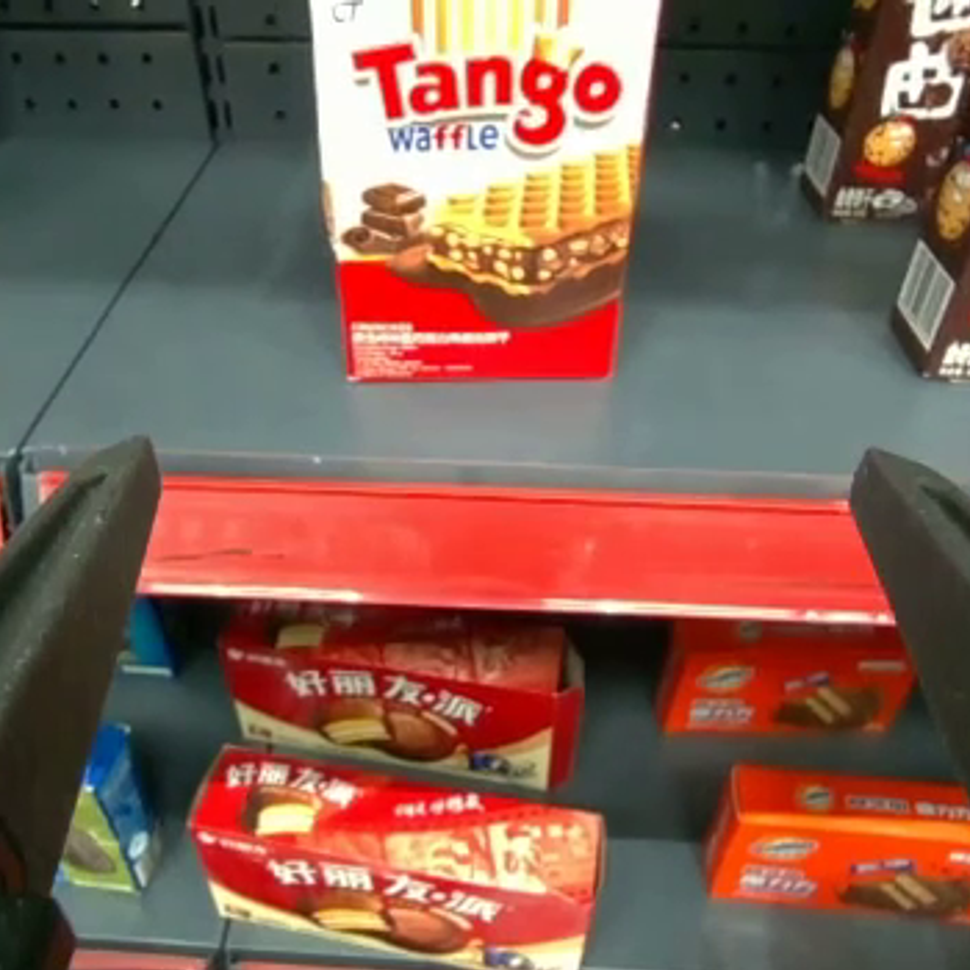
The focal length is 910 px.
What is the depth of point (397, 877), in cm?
48.2
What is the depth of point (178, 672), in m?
0.693
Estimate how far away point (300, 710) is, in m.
0.624
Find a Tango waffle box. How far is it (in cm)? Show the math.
Location: (425, 871)
Edge pixels: (192, 826), (595, 903)
Span in the image = √((595 - 192)² + (903 - 826)²) = 410 px
True span ≈ 22.3 cm
Distance = focal length × true span / span in the image = 910 × 22.3 / 410 = 49.5 cm
